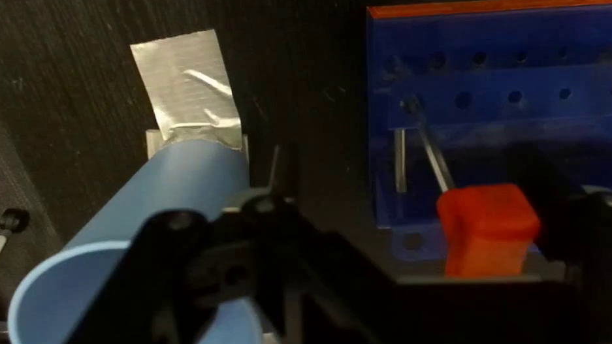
Question: What margin of depth does the spot at (5, 258) have over the spot at (351, 68)? I need it in inches.
Answer: About 46.6 inches.

Question: The spot at (4, 267) and the spot at (385, 241): which one is nearer to the camera?
Answer: That's the spot at (385, 241).

Question: Can you tell me whether the spot at (33, 59) or the spot at (170, 172) is closer to the camera?
Answer: The spot at (170, 172).

Question: If I'm looking through this camera, how far away is the spot at (330, 6)? I need it in inches.
Answer: The depth is 9.7 inches.

